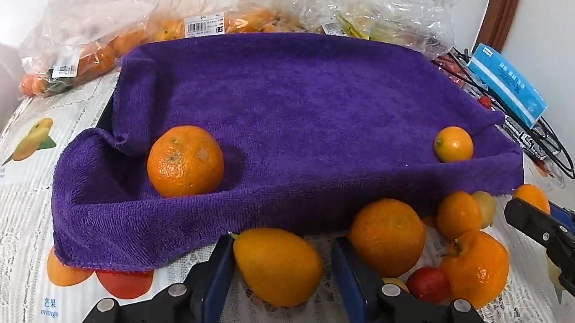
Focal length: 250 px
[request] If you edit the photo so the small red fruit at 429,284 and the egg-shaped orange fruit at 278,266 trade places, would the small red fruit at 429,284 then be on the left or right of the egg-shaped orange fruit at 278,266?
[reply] left
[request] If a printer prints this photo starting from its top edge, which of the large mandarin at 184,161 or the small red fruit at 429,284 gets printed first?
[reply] the large mandarin
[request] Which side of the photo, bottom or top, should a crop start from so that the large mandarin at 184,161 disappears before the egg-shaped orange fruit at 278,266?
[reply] top
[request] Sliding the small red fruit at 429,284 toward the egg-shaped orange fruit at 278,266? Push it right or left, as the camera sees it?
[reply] left
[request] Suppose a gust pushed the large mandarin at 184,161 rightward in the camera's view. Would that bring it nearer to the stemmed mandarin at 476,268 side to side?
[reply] yes
